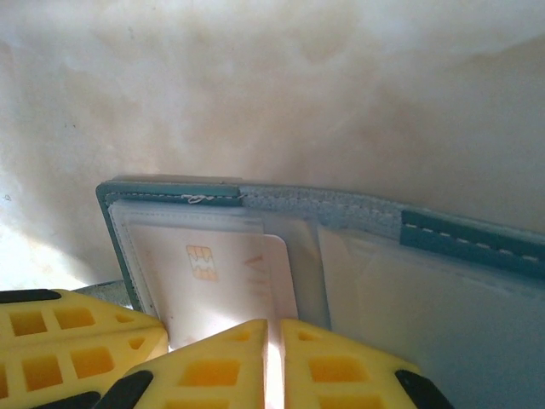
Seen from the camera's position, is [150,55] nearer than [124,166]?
Yes

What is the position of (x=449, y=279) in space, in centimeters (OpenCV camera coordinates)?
(3.6, 1.5, 6.8)

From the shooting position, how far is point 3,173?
14.7 centimetres

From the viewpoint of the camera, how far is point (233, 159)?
86 millimetres

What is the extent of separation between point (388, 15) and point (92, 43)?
0.080 metres

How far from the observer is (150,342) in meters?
0.108

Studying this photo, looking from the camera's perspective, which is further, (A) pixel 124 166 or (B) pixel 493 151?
(A) pixel 124 166

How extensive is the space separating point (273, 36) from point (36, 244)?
0.158m

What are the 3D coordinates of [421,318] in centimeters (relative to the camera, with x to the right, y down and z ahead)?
(3.3, 2.4, 7.4)

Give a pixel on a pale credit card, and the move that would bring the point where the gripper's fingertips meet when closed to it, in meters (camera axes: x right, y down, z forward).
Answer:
(214, 273), offset (-0.017, -0.017, 0.003)

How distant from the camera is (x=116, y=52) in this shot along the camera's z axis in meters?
0.090

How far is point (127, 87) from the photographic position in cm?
9.3

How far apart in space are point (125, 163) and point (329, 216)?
0.069 m

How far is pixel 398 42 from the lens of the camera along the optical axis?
0.059 metres

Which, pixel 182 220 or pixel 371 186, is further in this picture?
pixel 182 220

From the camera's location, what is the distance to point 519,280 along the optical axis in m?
0.062

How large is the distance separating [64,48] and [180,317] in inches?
3.55

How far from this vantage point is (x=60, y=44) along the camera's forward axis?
98mm
